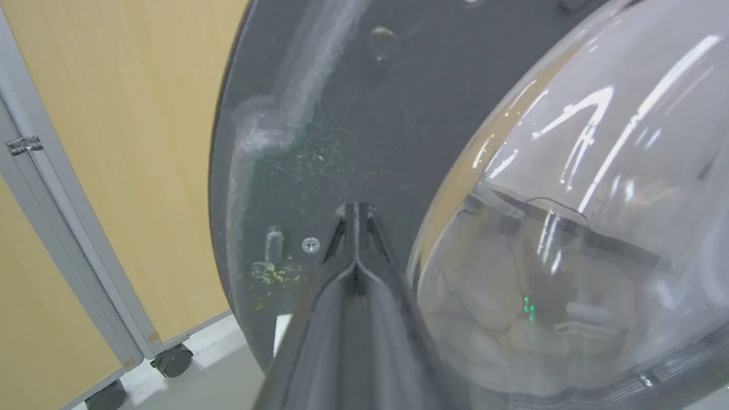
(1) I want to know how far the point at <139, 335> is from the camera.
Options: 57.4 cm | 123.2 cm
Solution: 57.4 cm
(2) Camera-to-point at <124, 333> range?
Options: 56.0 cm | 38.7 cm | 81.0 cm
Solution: 56.0 cm
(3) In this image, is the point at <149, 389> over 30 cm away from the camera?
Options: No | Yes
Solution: Yes
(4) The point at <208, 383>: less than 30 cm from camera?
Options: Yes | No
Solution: No
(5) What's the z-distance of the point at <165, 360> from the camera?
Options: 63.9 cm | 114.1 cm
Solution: 63.9 cm
